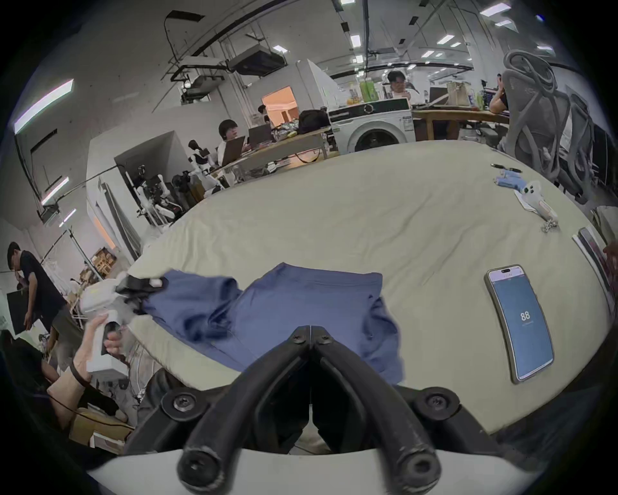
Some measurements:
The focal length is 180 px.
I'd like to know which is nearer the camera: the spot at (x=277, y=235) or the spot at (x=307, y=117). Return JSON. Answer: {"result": "spot at (x=277, y=235)"}
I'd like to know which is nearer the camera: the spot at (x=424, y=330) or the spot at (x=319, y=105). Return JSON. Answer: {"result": "spot at (x=424, y=330)"}
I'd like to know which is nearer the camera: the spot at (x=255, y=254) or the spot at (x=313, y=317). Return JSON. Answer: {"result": "spot at (x=313, y=317)"}
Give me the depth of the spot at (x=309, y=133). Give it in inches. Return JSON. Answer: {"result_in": 41.4}
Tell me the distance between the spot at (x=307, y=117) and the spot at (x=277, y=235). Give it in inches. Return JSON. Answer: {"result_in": 43.9}
